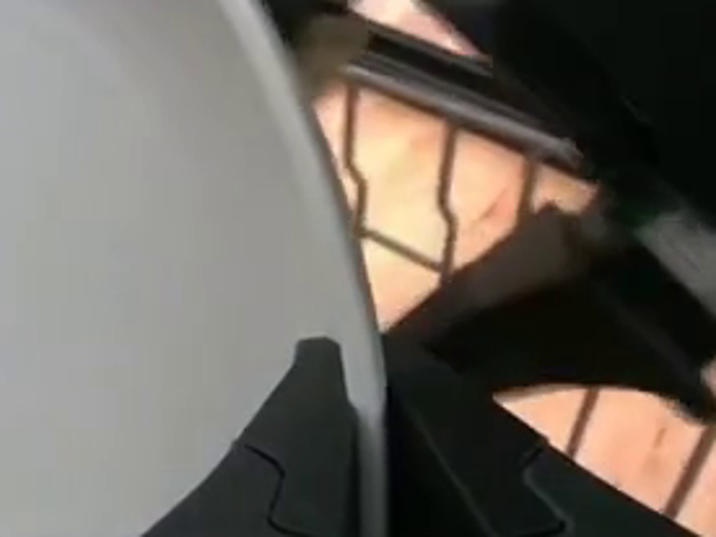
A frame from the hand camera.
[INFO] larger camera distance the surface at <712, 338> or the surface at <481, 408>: the surface at <712, 338>
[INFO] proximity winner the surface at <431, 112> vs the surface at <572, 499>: the surface at <572, 499>
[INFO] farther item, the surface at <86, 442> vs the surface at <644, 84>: the surface at <86, 442>
